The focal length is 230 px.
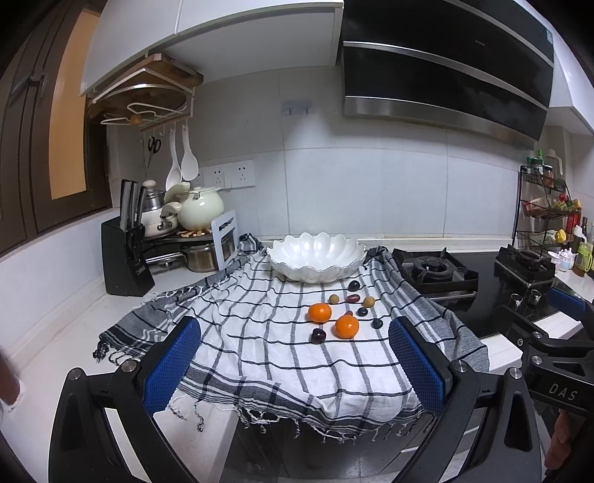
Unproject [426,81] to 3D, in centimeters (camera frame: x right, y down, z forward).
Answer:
(38.8, -50.1, 44.2)

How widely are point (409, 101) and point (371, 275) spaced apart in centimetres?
52.9

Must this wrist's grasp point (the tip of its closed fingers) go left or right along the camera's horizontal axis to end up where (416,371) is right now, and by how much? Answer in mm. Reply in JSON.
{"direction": "right", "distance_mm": 53}

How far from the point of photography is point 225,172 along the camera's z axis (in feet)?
2.461

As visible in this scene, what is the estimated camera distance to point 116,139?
562 millimetres

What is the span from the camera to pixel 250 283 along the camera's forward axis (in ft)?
2.027

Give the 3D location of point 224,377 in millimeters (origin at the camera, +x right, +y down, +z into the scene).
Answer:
(-108, 193, 304)

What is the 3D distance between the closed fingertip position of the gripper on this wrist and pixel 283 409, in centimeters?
25.4

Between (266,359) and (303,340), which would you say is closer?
(266,359)

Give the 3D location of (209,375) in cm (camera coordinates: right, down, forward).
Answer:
(-13.3, 19.3, 30.3)

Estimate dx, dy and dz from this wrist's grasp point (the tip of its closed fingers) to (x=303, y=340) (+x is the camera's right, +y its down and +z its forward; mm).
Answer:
(16, 127, 266)

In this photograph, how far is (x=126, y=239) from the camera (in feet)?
1.591

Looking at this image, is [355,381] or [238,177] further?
[238,177]

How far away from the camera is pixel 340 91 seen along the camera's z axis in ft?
2.010

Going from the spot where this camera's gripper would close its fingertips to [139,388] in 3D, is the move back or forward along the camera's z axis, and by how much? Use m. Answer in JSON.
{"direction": "back", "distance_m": 0.072}

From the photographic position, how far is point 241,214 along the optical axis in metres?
0.807

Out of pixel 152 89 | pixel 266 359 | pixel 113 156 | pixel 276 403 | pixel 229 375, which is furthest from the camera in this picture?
pixel 113 156

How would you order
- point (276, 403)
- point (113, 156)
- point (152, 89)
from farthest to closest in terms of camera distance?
1. point (113, 156)
2. point (152, 89)
3. point (276, 403)

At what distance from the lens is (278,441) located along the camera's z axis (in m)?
0.320

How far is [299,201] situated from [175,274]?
496 millimetres

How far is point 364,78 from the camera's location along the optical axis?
0.475 metres

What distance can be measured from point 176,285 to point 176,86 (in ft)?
2.015

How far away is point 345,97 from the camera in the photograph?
1.747 feet

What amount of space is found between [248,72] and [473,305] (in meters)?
0.969

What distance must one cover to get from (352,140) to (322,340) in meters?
0.616

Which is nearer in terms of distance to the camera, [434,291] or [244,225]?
[434,291]

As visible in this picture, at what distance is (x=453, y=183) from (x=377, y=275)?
49.4cm
